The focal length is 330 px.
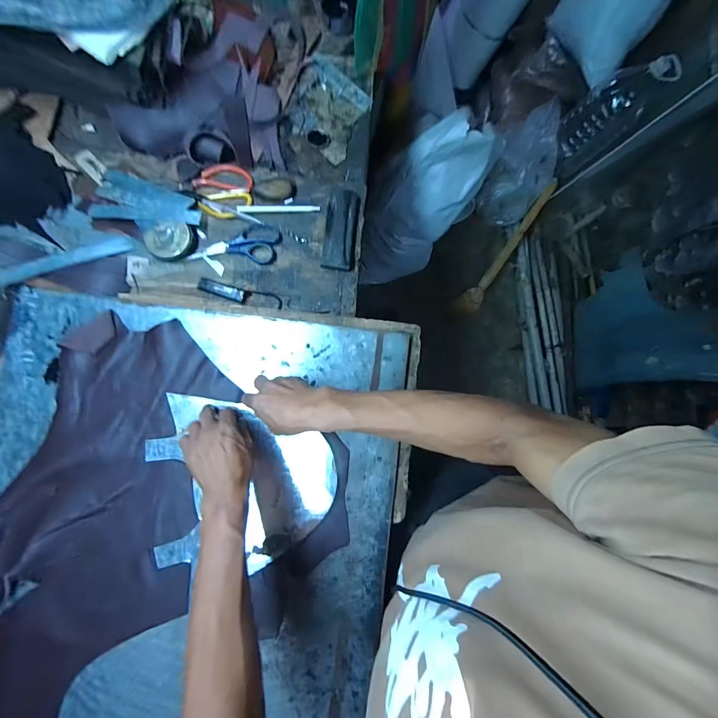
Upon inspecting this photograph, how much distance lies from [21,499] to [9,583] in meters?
0.112

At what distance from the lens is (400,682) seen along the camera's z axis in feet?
0.825

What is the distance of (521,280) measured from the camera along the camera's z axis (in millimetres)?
1528

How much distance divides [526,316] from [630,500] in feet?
4.865

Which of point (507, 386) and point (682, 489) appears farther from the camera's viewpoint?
point (507, 386)

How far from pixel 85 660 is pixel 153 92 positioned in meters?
0.891

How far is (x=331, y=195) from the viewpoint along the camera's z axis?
60.7 cm

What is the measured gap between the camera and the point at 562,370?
4.779 feet

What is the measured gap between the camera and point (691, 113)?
102.6 cm

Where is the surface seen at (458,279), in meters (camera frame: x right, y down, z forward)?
(0.438, -0.351, 1.455)

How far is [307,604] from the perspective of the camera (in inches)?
19.43

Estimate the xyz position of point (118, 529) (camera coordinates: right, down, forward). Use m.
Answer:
(-0.358, 0.255, 0.494)

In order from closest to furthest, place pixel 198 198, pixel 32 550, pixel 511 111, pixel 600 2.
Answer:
pixel 32 550
pixel 198 198
pixel 600 2
pixel 511 111

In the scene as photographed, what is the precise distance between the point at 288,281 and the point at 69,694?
67.1 cm

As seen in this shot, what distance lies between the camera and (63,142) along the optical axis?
58.8cm

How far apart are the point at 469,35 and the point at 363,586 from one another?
207.4 centimetres

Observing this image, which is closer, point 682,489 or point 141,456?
point 682,489

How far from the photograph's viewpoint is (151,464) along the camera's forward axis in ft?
1.671

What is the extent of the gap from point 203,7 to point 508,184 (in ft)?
3.777

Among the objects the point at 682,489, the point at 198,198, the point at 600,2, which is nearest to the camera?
the point at 682,489

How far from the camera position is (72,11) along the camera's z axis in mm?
471

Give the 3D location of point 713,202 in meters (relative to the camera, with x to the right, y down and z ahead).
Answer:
(1.140, -0.505, 1.068)

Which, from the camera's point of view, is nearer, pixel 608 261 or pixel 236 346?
pixel 236 346
